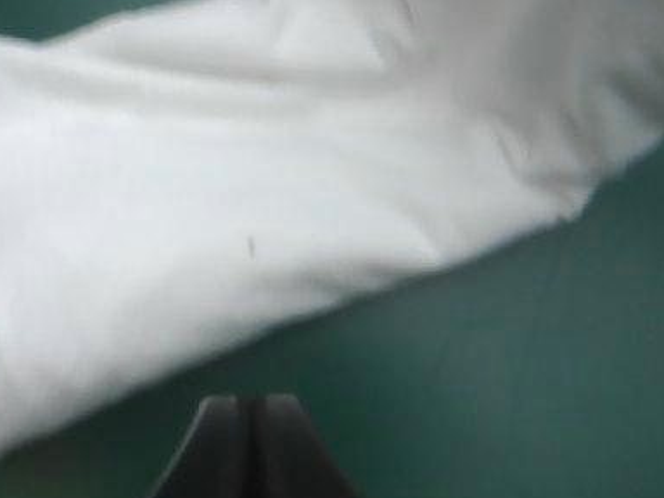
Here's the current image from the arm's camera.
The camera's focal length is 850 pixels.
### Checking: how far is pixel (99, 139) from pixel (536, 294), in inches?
Close to 6.7 in.

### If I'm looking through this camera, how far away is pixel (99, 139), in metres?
Close to 0.313 m.

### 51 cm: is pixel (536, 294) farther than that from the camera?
no

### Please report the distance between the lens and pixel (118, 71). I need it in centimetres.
The camera is 32.0 cm from pixel (118, 71).

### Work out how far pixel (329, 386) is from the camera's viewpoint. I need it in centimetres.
It's roughly 31.6 cm from the lens.

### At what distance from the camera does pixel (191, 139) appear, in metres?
About 0.317 m.

